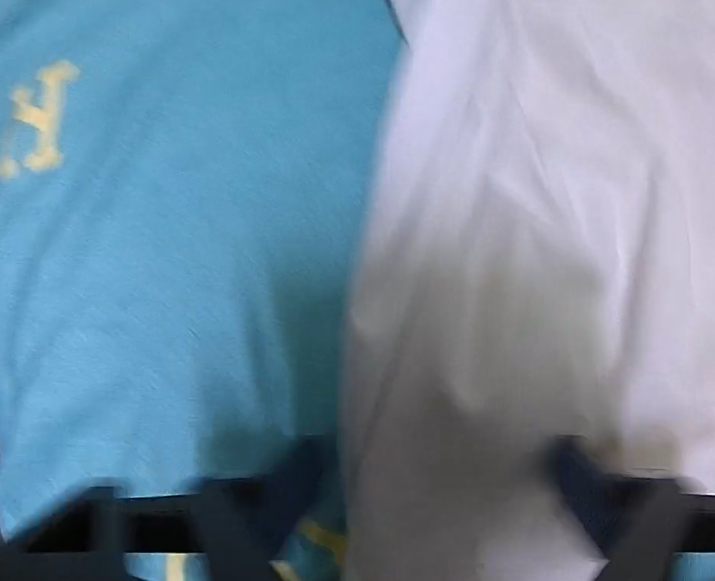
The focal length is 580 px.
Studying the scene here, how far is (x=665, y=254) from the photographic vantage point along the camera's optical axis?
0.17 meters

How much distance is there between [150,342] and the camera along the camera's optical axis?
0.19m

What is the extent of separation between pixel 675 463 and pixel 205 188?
0.597 ft

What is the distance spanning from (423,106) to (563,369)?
3.65 inches

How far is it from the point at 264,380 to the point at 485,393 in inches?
2.76

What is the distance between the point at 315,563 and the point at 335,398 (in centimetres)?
5.5

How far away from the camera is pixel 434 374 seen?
16.0 cm

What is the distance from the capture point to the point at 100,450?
18.4cm

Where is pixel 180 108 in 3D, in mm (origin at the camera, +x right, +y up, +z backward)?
(-66, 66, -196)

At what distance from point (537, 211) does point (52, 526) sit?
15.2 cm

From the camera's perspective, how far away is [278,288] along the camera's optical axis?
7.27 inches

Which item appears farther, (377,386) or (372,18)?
(372,18)

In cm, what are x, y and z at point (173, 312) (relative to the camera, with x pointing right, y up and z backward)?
(-6.2, -0.7, -18.6)

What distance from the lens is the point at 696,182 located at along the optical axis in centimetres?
18.1

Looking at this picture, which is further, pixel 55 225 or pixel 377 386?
pixel 55 225

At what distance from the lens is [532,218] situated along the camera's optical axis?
16.6 centimetres

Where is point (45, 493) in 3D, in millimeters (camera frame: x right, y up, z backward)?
(-122, -75, -187)

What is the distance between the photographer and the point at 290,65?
0.20m

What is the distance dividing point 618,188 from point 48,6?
0.25 metres

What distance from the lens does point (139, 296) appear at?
0.19 metres

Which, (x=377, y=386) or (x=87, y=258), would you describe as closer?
(x=377, y=386)
